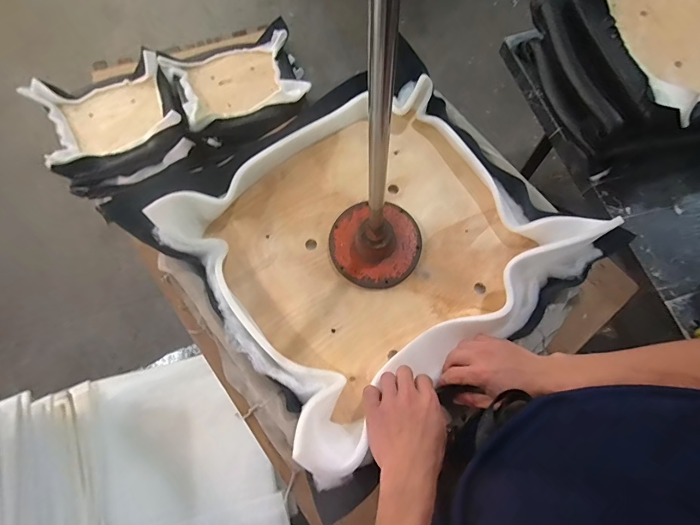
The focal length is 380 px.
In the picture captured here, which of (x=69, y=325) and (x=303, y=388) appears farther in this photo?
(x=69, y=325)

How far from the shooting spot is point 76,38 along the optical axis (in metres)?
2.04

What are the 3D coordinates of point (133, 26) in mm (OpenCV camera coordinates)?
(-1178, -1291, 2101)

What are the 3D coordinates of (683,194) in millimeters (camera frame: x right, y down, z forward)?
(889, -180, 960)

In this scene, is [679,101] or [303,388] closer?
[303,388]

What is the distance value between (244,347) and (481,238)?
15.74 inches

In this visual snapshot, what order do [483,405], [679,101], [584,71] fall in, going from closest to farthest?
[483,405], [679,101], [584,71]

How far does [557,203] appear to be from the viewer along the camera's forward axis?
1910 millimetres

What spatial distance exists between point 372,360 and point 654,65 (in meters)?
0.96

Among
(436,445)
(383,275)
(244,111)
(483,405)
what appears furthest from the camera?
(244,111)

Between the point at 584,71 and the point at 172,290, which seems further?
the point at 584,71

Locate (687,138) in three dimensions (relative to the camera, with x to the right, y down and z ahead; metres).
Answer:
(0.908, -0.335, 0.966)

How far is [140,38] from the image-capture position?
7.012 feet

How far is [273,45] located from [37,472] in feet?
5.50

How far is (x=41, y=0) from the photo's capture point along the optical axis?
1932 mm

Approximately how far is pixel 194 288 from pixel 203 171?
45.69 inches

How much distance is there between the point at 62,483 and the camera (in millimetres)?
1125

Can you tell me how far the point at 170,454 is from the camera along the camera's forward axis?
132.1cm

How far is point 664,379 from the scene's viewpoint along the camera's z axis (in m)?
0.36

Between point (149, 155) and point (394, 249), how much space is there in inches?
51.96

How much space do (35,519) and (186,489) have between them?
387 millimetres

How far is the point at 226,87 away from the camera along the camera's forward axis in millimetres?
1591

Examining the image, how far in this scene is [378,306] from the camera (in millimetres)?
580
